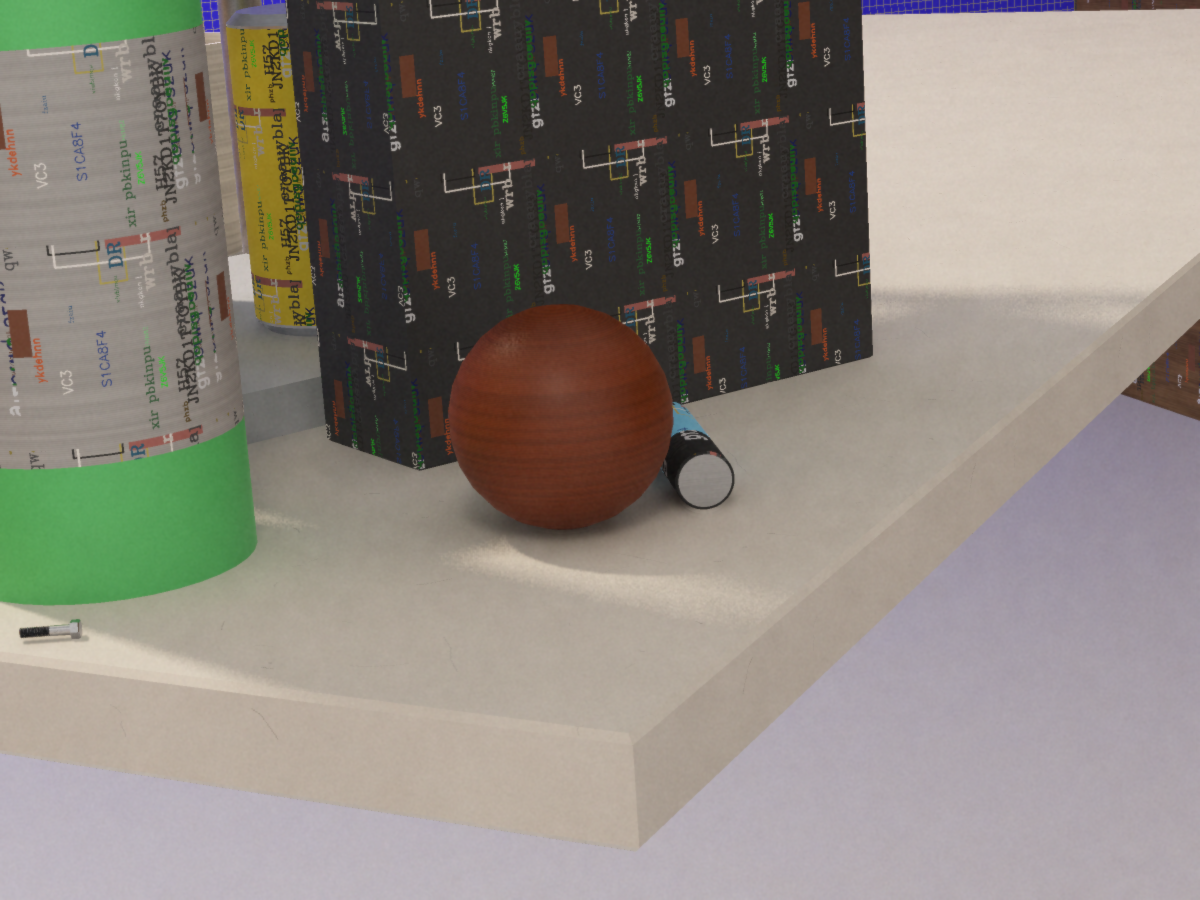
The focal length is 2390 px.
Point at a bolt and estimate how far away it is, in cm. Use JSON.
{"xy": [54, 630], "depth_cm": 64.3}
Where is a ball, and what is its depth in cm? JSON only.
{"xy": [560, 416], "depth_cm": 67.5}
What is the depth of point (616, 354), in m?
0.69
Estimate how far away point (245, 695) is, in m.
0.60
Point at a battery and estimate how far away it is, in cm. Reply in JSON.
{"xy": [696, 463], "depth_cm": 71.9}
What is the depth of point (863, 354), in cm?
89.6
